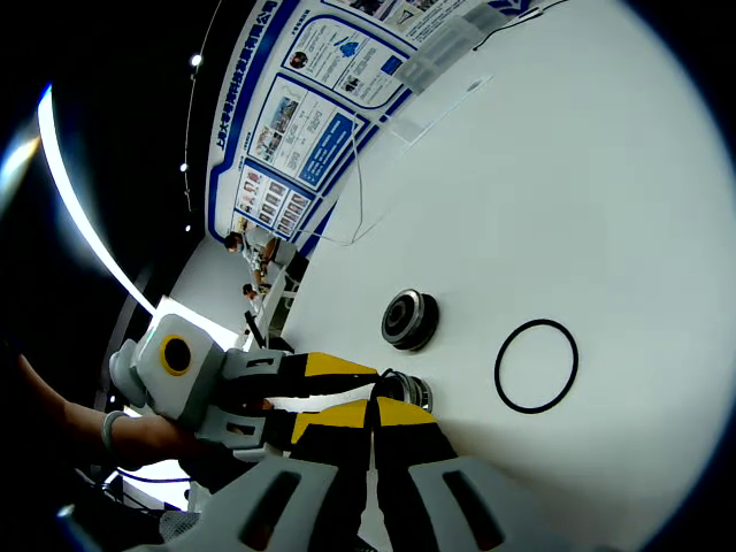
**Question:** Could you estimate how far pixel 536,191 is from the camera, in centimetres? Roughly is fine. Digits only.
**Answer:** 13

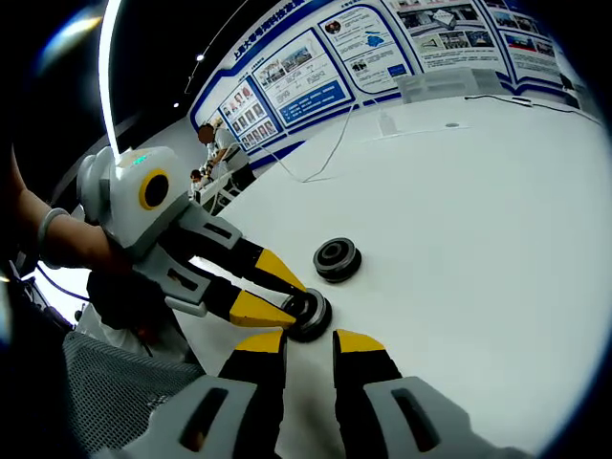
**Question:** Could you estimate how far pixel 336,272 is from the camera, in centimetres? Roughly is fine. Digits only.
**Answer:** 17

